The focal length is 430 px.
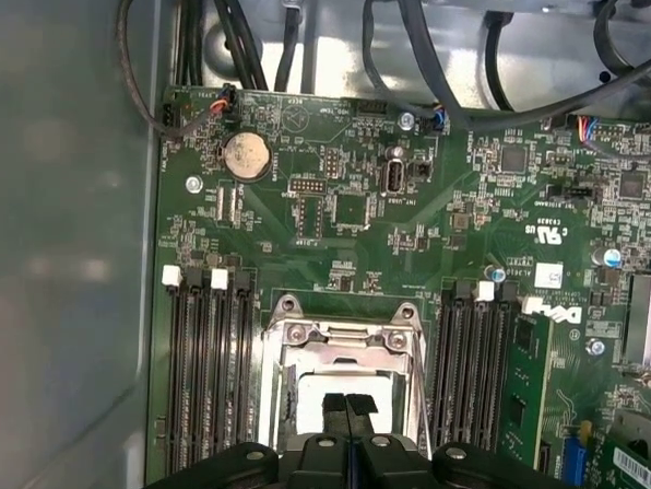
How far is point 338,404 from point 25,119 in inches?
4.90

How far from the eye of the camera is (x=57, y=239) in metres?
0.12

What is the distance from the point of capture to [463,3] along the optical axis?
12.7cm

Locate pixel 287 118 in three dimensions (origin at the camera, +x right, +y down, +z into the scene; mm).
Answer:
(-17, -58, 198)

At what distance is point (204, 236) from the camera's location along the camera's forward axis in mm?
200

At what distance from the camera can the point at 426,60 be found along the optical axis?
0.14 meters

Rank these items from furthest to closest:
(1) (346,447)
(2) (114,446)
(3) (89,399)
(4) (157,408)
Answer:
(4) (157,408), (2) (114,446), (3) (89,399), (1) (346,447)

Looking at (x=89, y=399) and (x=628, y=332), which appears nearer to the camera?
(x=89, y=399)

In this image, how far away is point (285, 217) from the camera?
20.1 centimetres

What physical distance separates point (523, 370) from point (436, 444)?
0.06 meters

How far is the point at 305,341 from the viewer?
0.20 meters

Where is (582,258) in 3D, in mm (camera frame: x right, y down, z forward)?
(123, 7, 207)

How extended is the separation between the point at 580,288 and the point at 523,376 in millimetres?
55

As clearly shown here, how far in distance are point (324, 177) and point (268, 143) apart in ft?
0.10

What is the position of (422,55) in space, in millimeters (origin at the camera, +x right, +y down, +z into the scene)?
(32, -62, 142)

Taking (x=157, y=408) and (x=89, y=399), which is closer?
(x=89, y=399)

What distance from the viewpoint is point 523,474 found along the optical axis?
9.8 cm

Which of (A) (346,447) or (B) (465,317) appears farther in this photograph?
(B) (465,317)

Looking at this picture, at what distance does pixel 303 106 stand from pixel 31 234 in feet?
0.41

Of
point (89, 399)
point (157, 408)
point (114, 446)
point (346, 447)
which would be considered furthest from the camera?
point (157, 408)

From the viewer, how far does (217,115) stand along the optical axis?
19.7 cm

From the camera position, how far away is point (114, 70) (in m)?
0.15

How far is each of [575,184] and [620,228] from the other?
31 millimetres
